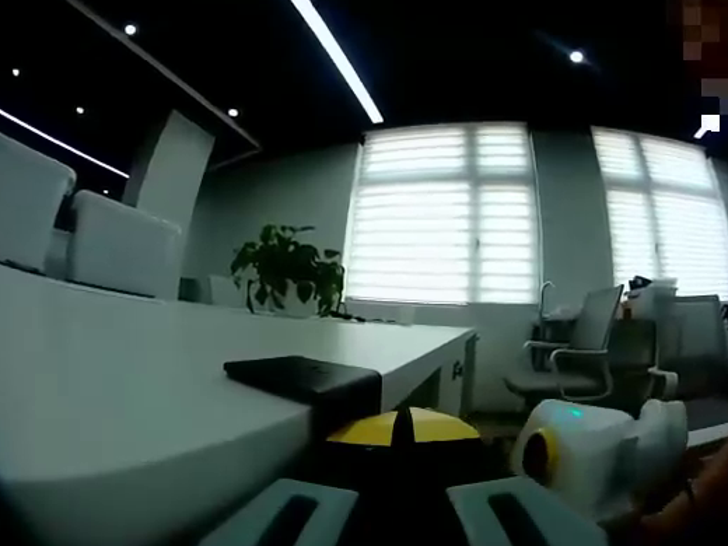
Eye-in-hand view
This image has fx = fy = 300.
Relative to the camera, pixel (234, 237) is deeper than pixel (399, 210) by 71 centimeters.
Relative to the camera, pixel (403, 228) is deeper than the potted plant at (289, 269) by 157 centimeters.
Pixel (506, 347) has a depth from the camera of 202 centimeters.
From the viewpoint of this photo, pixel (527, 182) is 219 centimeters away.
Looking through the camera, pixel (545, 224) is about 205 centimeters away.
The photo places pixel (598, 129) at a depth of 195 centimeters.
